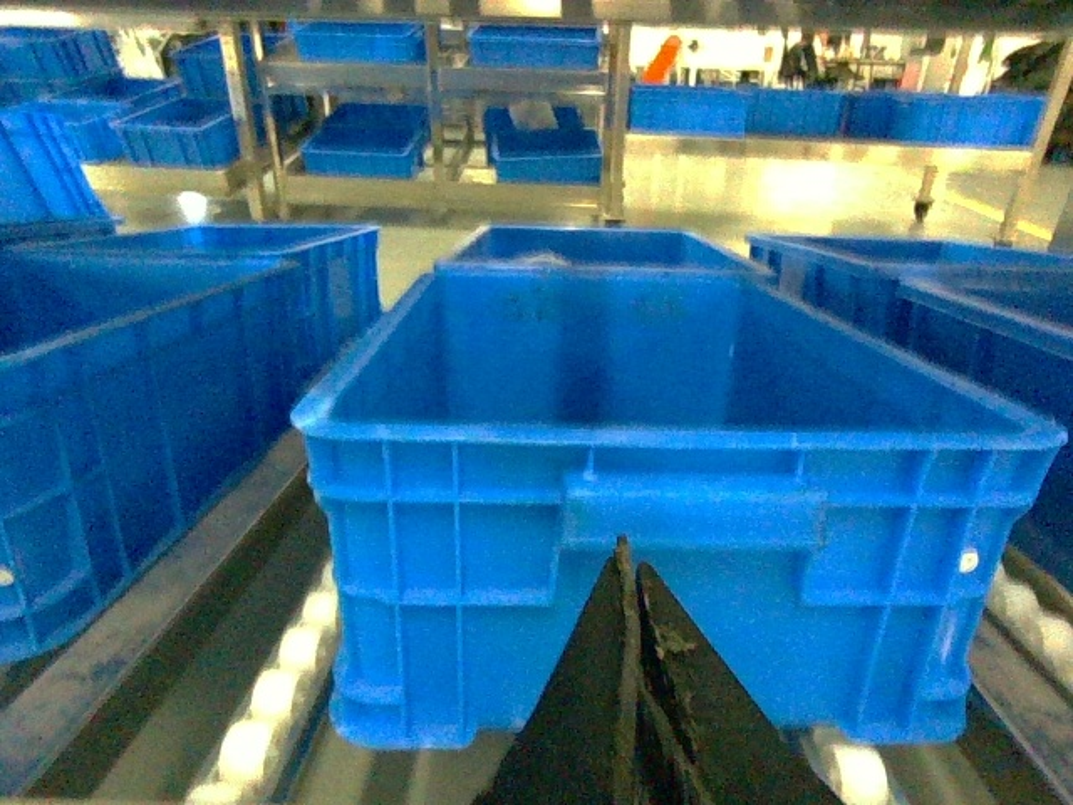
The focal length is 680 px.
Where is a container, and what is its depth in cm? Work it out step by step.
Pixel: (822, 490)
Opposite edges: (323, 508), (1031, 501)
Span in the image = √((1031 − 323)² + (508 − 501)²) = 708 px
Real span ≈ 28.9 cm
Depth = focal length × real span ÷ span in the image = 680 × 28.9 ÷ 708 = 27.8 cm
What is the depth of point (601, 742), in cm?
6.2
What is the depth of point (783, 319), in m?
0.55
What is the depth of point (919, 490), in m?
0.27
